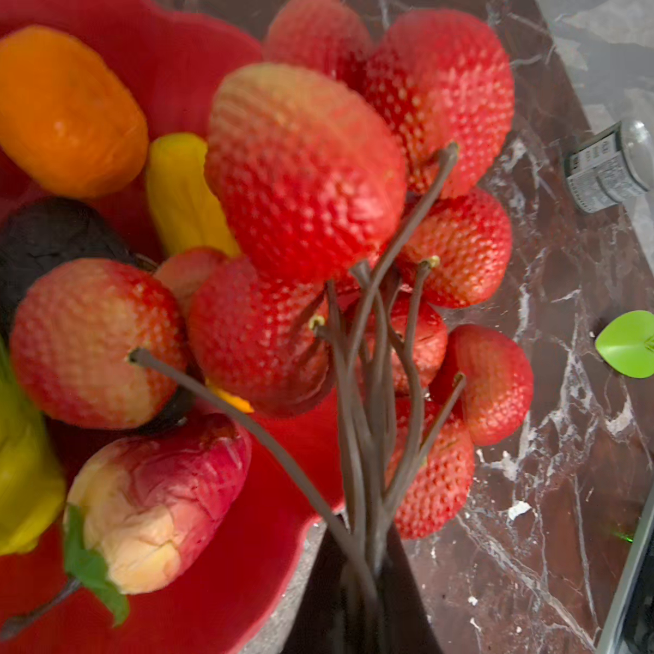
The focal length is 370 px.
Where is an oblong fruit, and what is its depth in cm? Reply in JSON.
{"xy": [306, 164], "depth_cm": 6.9}
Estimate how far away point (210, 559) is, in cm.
15.0
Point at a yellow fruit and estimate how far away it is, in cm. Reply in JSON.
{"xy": [186, 210], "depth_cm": 15.7}
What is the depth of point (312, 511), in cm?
15.7
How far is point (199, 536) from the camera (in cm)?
13.2
